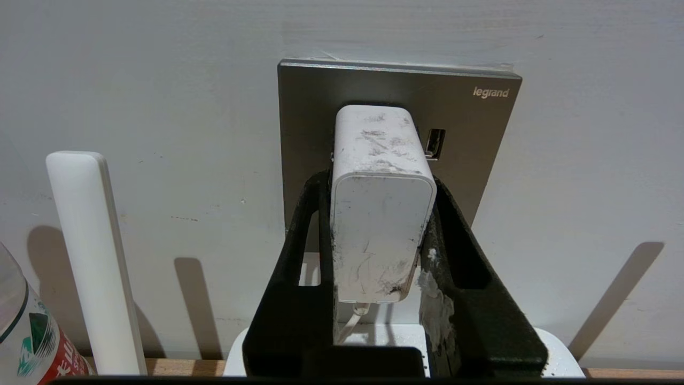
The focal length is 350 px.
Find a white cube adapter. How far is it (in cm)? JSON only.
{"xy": [381, 214], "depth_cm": 10.3}
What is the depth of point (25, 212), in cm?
17.0
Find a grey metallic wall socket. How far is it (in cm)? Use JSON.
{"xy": [469, 134], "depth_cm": 14.3}
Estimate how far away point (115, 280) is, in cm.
11.0
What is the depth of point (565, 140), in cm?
16.0
